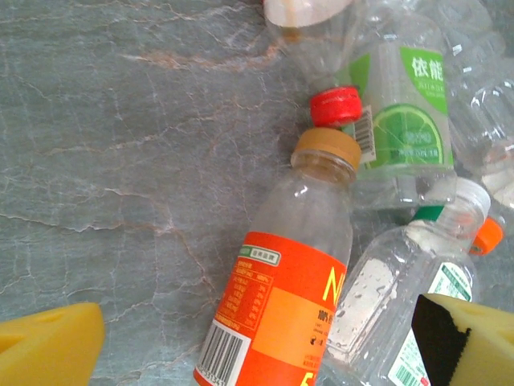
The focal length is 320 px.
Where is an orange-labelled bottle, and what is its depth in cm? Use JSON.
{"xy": [281, 305], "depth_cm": 14.0}
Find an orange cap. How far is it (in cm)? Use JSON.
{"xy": [487, 233], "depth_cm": 23.2}
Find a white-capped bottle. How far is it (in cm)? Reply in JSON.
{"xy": [401, 281], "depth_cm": 17.8}
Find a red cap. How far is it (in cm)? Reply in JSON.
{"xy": [336, 106], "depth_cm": 18.2}
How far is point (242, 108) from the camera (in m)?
0.206
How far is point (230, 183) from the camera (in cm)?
19.8
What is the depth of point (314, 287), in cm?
14.6
